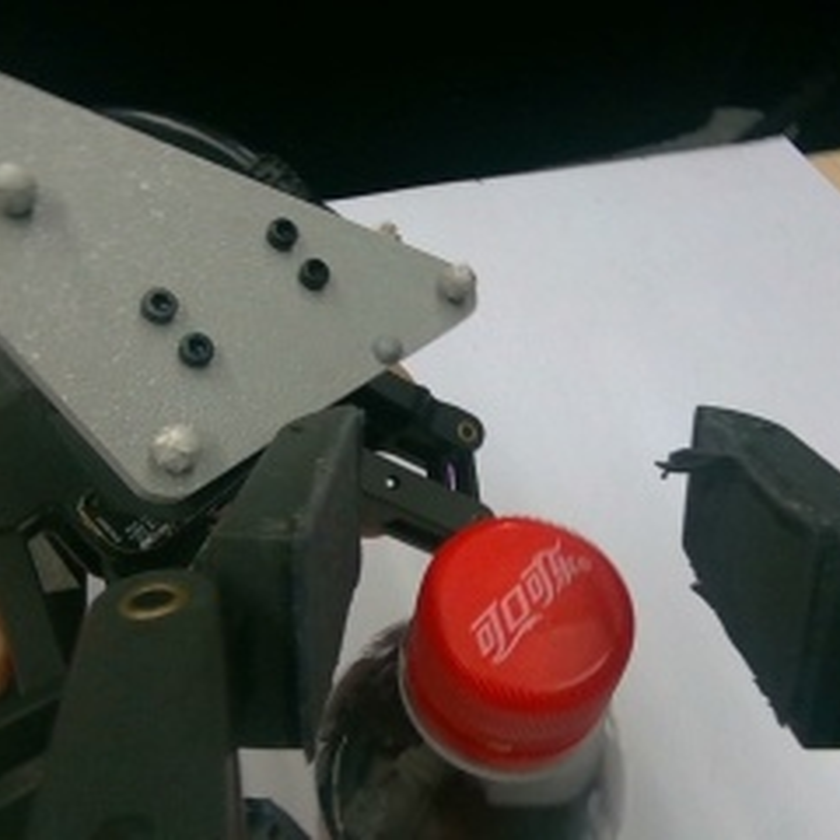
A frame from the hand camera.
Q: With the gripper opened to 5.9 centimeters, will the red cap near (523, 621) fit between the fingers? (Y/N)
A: Y
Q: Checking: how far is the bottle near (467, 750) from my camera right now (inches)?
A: Looks like 4 inches.
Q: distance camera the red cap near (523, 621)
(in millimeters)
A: Around 106 millimeters.
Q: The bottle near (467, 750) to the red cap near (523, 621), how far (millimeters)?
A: Somewhere around 21 millimeters.
